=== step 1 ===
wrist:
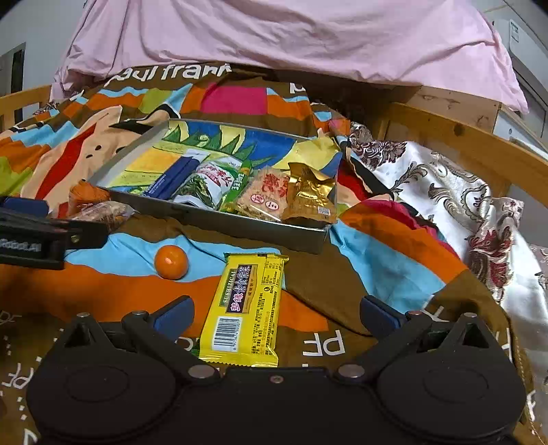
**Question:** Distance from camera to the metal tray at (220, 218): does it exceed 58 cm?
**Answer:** No

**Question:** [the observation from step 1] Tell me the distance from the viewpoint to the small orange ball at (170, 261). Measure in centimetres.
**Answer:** 22.4

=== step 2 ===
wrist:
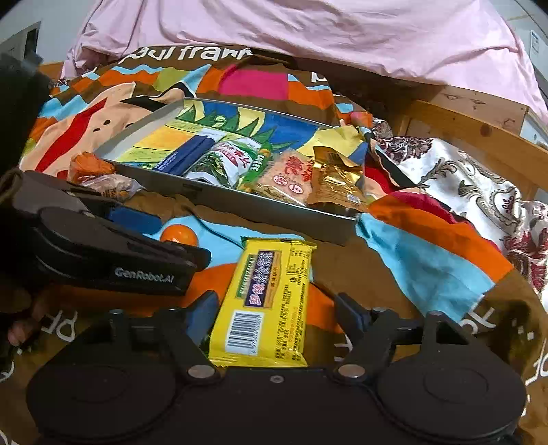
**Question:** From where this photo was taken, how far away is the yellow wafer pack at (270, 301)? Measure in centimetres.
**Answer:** 14.8

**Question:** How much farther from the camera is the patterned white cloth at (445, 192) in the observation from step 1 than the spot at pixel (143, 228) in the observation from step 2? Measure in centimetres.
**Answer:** 6.5

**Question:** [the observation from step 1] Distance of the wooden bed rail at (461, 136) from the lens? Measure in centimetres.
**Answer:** 34.3

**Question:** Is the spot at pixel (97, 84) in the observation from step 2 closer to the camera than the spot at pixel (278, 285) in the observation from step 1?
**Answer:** No

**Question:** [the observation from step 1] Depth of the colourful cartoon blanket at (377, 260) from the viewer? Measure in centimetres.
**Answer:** 23.2

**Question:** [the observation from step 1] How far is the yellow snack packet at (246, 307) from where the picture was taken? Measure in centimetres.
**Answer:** 18.0

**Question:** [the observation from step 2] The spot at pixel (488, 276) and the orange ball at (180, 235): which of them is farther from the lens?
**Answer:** orange ball at (180, 235)

